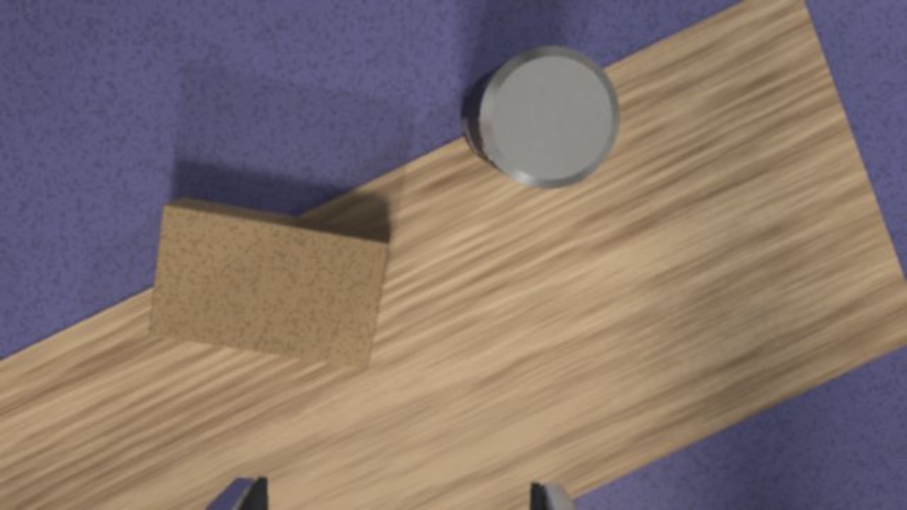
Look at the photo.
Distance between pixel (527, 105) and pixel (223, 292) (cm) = 19.7
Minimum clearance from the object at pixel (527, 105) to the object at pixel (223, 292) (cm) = 6.4
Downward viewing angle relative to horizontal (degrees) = 79
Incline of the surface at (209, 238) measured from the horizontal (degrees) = 0
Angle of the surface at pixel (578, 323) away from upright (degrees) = 90
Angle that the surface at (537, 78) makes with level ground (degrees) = 0
